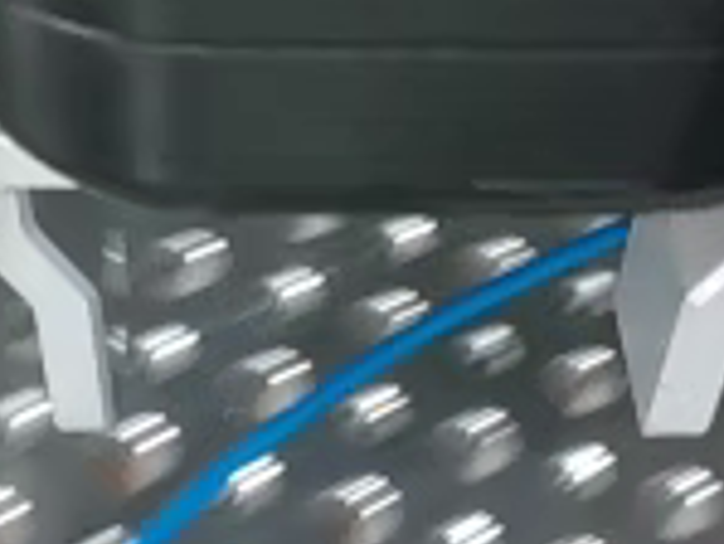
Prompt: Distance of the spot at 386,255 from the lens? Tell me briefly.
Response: 7.9 inches, roughly.

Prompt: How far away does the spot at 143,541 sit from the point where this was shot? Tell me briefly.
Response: About 6.5 inches.

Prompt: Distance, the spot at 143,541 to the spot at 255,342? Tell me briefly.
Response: Straight line: 1.2 inches.

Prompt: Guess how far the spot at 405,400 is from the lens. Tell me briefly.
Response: Roughly 7.4 inches.

